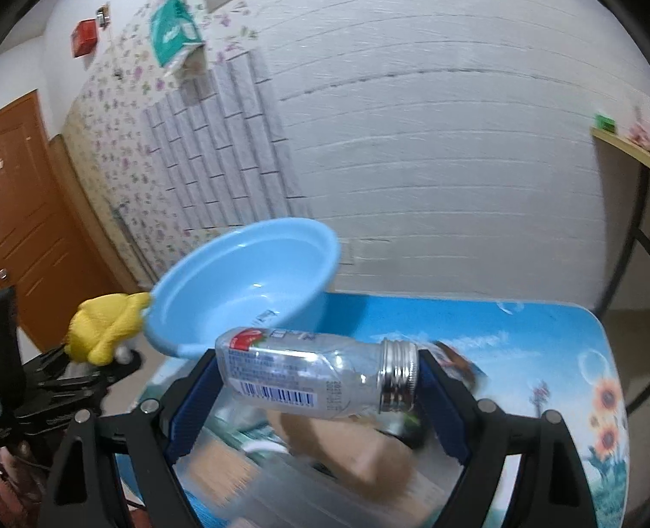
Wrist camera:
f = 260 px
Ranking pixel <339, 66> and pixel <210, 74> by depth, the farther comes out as pixel <210, 74>.
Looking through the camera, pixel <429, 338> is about 10 inches away.
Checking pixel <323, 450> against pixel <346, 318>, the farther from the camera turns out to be pixel <346, 318>.
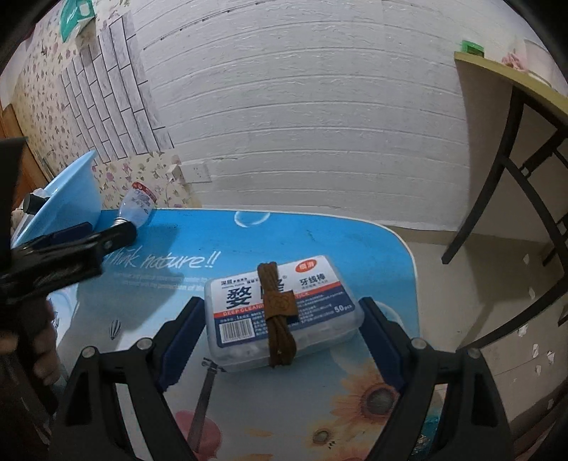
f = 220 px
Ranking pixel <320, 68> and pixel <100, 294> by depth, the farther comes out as pixel <320, 68>.
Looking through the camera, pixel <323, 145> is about 23 inches away.
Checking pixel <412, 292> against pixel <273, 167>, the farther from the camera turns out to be pixel <273, 167>.
